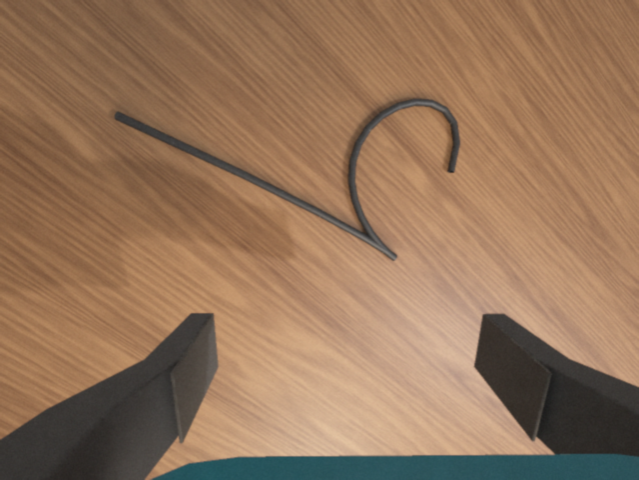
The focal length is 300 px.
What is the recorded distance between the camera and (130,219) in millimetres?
112

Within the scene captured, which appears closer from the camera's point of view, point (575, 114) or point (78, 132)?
point (78, 132)

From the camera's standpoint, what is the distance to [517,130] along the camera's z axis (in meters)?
0.156

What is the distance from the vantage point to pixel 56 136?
105mm

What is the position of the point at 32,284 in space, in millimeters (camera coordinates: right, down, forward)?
(-102, 16, 105)

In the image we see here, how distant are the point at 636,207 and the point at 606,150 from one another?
0.139 ft

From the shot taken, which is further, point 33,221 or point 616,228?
point 616,228

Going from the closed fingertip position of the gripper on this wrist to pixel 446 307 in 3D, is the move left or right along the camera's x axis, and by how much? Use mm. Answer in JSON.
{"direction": "right", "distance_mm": 56}

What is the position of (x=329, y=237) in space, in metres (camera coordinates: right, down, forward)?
(0.005, -0.001, 0.132)

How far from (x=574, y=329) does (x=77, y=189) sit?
25.4 cm

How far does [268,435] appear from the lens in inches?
5.06

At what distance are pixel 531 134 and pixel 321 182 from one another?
0.393 ft

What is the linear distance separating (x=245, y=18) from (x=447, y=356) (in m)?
0.179

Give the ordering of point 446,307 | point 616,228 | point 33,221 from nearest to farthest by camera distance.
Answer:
point 33,221 < point 446,307 < point 616,228

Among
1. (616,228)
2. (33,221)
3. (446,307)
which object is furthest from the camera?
(616,228)

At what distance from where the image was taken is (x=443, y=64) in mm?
143

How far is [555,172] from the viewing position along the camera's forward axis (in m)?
0.163

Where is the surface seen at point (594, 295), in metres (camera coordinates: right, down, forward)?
(0.162, 0.033, 0.174)

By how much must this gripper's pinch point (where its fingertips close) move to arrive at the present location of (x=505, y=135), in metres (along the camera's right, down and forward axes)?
(0.089, -0.083, 0.069)

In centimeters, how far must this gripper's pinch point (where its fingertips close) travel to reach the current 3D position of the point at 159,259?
8.0

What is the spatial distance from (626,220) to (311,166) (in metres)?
0.197

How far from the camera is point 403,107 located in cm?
13.6

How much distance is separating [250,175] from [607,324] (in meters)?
0.223

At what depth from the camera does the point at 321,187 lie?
0.427ft

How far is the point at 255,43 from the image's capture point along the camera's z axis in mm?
121
